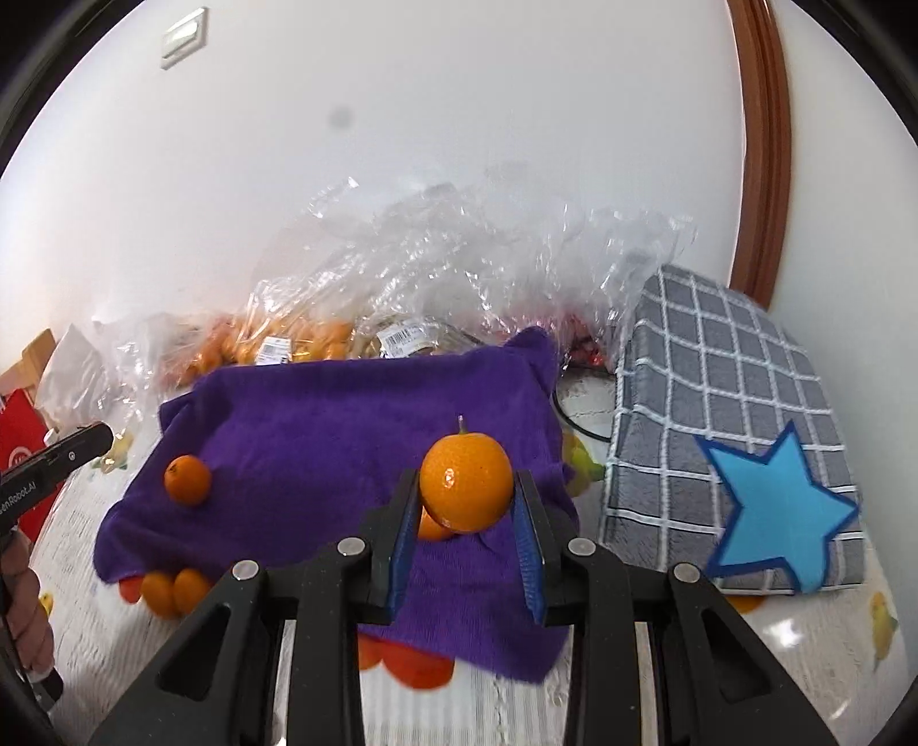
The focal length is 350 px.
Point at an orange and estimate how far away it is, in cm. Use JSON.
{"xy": [466, 482], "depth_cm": 10.0}
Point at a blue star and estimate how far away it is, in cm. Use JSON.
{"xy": [735, 459], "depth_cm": 20.1}
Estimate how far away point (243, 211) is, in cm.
36.5
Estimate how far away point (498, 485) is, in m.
0.103
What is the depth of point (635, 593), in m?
0.061
